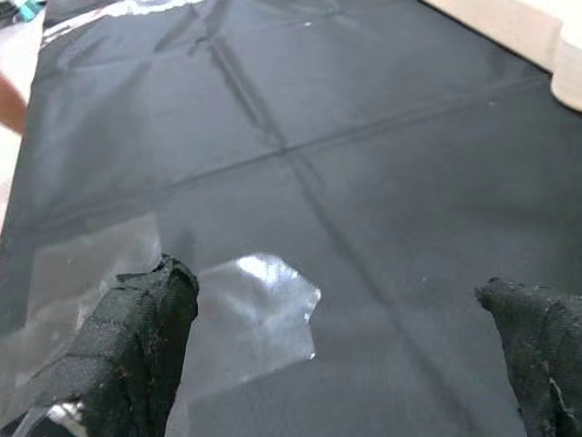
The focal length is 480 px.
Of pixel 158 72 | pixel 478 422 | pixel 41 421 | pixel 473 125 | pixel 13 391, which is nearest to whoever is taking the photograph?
pixel 41 421

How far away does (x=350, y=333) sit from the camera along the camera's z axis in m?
0.193

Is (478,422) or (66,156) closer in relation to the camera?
(478,422)

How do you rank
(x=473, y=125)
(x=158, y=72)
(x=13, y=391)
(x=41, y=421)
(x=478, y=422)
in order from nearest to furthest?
(x=41, y=421), (x=478, y=422), (x=13, y=391), (x=473, y=125), (x=158, y=72)

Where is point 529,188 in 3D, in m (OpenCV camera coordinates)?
(0.123, -0.016, 0.237)

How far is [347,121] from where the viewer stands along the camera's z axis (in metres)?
0.313

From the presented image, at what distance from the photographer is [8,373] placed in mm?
204

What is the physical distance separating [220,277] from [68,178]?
146 mm

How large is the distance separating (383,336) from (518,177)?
0.398 ft

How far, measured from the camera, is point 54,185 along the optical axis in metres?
0.307

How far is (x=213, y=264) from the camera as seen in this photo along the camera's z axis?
235mm

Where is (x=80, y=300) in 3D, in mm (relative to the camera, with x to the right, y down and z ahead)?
(-99, 39, 229)

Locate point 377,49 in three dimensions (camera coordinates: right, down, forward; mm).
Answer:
(70, -136, 382)

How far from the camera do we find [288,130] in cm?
31.5

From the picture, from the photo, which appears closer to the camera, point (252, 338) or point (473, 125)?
point (252, 338)

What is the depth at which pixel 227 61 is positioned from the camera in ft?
1.338

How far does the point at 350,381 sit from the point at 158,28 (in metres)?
0.427

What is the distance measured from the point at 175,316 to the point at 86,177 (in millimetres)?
248

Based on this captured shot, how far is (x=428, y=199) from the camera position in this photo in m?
0.244

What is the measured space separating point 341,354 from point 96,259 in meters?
0.139

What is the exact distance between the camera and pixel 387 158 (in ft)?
0.905

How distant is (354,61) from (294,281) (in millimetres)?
223

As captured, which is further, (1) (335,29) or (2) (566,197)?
(1) (335,29)
